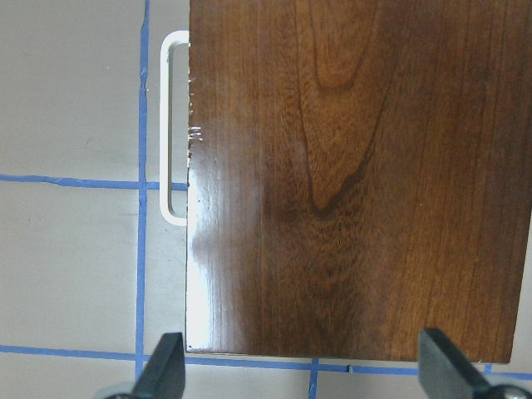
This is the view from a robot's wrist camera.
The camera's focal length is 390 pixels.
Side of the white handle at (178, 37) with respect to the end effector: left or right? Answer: With respect to the fingers, the white handle at (178, 37) is located on the left.
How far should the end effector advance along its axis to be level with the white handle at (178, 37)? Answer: Projected onto the approach axis, the distance from the fingertips to the white handle at (178, 37) comes to 18.2 cm.
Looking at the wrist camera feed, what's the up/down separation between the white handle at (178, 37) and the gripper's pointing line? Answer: For the arm to point straight at the white handle at (178, 37), its up/down shift in the gripper's own frame is 17.4 cm up.
